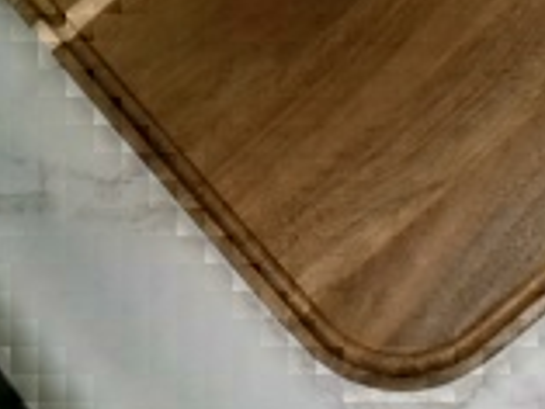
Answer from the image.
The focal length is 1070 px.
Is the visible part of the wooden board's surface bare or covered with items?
It is bare.
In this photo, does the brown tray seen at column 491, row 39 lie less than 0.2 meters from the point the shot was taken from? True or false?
False.
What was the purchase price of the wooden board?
The photo cannot tell.
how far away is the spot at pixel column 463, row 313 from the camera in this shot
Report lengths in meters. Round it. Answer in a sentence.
The depth is 0.44 meters.
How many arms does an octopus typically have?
An octopus typically has eight arms.
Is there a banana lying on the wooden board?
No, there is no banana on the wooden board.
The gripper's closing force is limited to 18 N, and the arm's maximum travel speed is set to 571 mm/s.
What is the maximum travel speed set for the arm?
571 mm/s.
